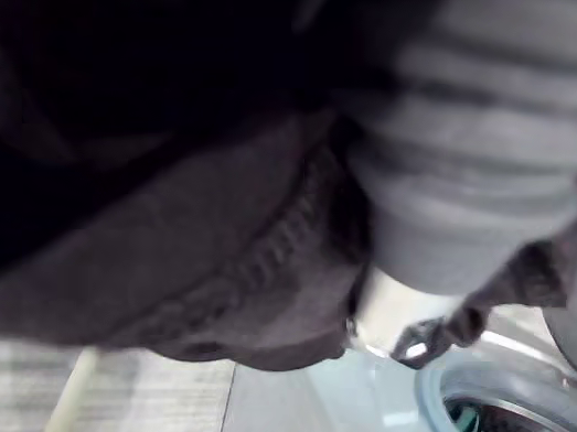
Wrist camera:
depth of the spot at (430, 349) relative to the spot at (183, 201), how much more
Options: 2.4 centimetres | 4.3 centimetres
2.4 centimetres
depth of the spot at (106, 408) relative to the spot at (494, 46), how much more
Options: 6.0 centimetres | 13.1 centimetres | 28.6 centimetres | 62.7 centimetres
62.7 centimetres
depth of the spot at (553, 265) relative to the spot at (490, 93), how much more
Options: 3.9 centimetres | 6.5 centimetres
6.5 centimetres
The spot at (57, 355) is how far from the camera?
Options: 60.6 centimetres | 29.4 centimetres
60.6 centimetres
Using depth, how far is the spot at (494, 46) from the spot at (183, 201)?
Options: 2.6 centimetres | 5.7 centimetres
5.7 centimetres
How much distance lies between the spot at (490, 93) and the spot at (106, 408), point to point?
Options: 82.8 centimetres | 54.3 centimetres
82.8 centimetres
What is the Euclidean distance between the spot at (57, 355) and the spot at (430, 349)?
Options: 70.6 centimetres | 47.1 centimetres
70.6 centimetres
